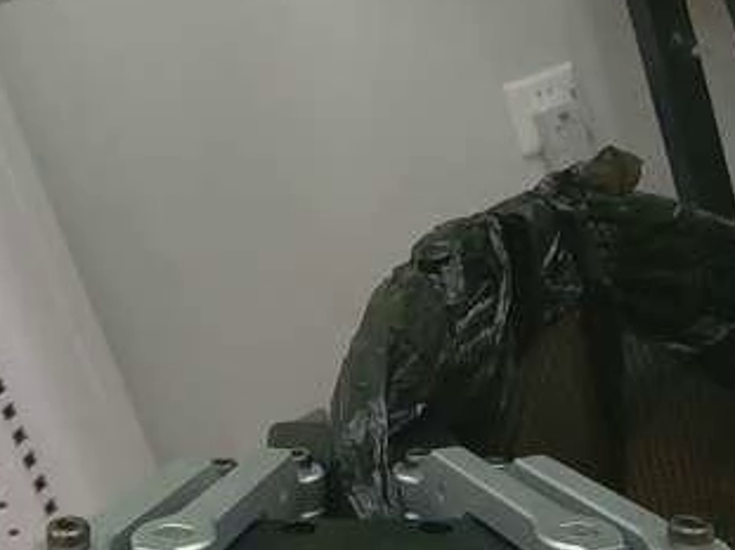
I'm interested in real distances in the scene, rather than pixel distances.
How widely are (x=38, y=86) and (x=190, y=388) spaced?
362 millimetres

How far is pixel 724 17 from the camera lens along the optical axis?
1071 mm

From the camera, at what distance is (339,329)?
1.05 meters

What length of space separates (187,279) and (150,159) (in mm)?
136

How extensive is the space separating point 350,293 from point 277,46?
282mm

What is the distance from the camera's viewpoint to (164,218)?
97.8cm

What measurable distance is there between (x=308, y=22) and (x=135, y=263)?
31.4 cm

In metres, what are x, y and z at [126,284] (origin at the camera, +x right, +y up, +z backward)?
(-0.259, -0.010, -0.983)

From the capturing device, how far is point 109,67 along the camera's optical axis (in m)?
0.93

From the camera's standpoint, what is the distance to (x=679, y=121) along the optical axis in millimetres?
937

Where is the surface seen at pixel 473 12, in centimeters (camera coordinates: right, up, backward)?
(11.4, 28.5, -100.7)

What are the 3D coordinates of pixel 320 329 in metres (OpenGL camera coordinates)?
(-0.054, -0.060, -1.043)

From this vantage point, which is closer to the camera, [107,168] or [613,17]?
[107,168]

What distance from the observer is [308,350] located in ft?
3.43

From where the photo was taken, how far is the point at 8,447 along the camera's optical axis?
18.00 inches

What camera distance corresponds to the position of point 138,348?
1001 mm

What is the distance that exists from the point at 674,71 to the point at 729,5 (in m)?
0.13

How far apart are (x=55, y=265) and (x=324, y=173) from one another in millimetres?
418

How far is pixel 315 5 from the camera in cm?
96.7
